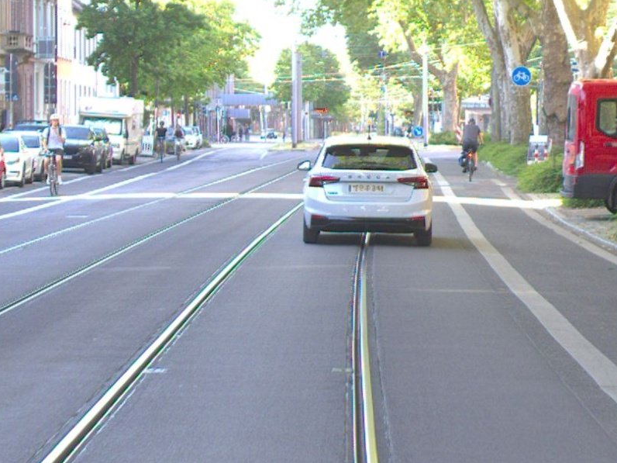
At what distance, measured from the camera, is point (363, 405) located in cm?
1494

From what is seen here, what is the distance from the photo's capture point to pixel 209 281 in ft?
85.6

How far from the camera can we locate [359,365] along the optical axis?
17.2 m

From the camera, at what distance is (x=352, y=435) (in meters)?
13.3

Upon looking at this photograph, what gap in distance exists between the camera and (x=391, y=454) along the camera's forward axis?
12.7 metres

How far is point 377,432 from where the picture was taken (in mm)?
13697

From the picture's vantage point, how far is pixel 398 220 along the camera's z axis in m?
34.0

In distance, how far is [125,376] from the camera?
1658 centimetres

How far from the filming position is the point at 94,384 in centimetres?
1595
